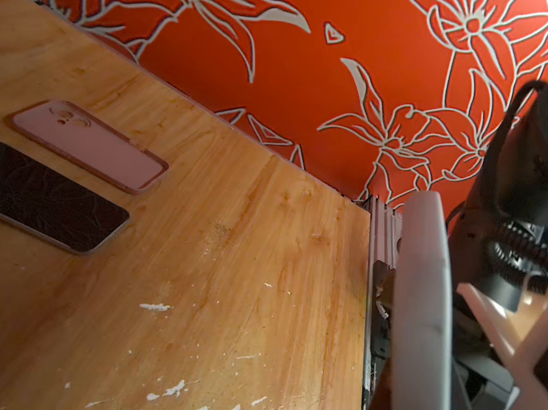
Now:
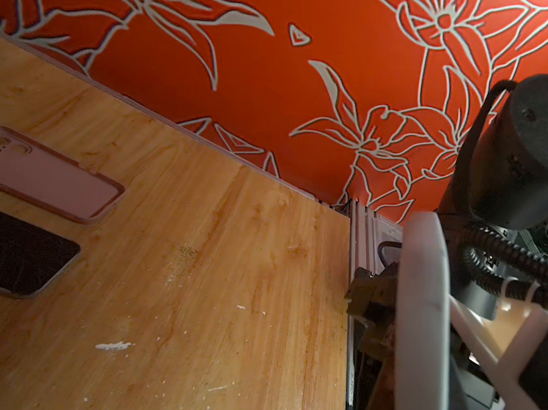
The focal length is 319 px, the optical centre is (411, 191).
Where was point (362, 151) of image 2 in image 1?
[385, 149]
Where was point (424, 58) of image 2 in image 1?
[451, 60]
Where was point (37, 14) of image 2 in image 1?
[99, 5]
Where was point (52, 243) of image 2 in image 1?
[106, 208]
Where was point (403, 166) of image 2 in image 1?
[424, 165]
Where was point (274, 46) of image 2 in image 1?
[309, 42]
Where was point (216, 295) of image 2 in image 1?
[245, 271]
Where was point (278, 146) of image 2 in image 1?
[306, 139]
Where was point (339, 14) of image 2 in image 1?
[372, 15]
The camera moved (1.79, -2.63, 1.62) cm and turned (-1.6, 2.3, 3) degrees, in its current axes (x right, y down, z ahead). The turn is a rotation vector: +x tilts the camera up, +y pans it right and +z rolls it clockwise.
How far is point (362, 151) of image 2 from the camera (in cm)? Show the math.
Match in image 1: (385, 149)
Lens distortion: small
With the camera's turn undone = (385, 149) rotated by (1.6, -2.3, -3) degrees = (370, 141)
Parallax in y = 141 - 151 = -10 px
Pixels from centre = 141 - 191 = -50 px
Depth = (focal length * move down - pixels from centre * move ahead) / parallax = (319 * (-2.63) - (-50) * 1.62) / (-10) = (-838.97 - (-81)) / (-10) = -757.97 / (-10) = 75.8 cm
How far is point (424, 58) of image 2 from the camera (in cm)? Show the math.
Match in image 1: (451, 60)
Lens distortion: small, but non-square pixels can throw off triangulation
Depth by eye ≈ 66.7 cm
